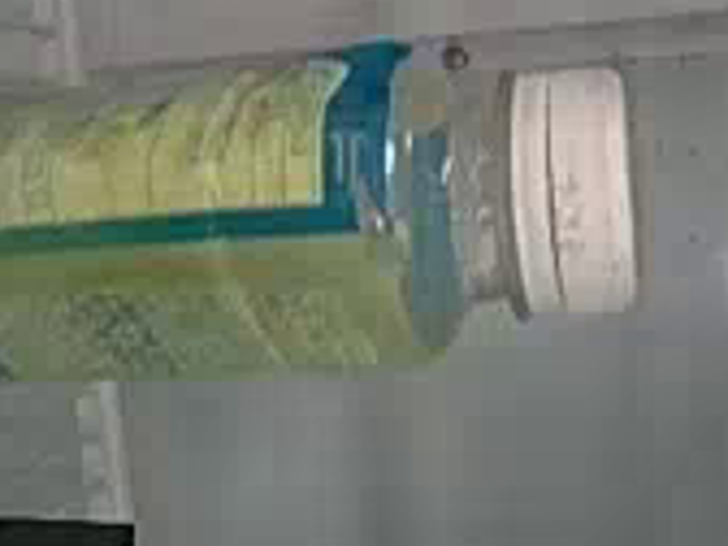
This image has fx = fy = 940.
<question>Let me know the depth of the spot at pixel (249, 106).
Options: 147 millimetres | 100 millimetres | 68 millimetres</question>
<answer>147 millimetres</answer>
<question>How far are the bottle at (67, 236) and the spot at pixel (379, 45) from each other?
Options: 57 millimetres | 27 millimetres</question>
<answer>57 millimetres</answer>
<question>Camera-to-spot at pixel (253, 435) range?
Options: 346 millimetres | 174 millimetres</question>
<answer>346 millimetres</answer>
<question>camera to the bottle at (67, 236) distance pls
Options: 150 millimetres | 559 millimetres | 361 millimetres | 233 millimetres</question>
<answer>150 millimetres</answer>
